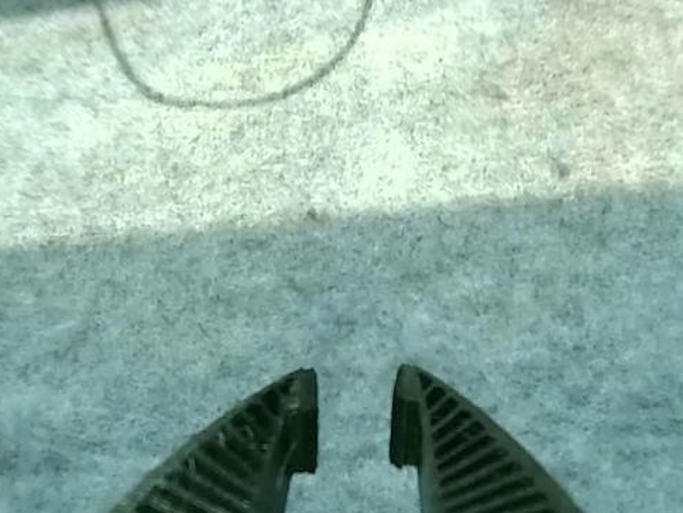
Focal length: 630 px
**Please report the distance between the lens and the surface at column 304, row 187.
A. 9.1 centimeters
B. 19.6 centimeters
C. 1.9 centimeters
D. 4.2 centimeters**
B. 19.6 centimeters

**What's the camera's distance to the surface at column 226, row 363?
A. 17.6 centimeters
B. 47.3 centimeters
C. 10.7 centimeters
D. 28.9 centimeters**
A. 17.6 centimeters

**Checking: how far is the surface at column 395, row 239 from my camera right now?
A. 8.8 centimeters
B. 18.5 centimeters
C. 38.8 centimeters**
B. 18.5 centimeters

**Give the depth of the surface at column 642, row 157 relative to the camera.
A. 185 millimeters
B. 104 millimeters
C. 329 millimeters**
A. 185 millimeters

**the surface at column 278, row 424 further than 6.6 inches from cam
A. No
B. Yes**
A. No

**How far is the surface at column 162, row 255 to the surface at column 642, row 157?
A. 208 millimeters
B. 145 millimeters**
B. 145 millimeters

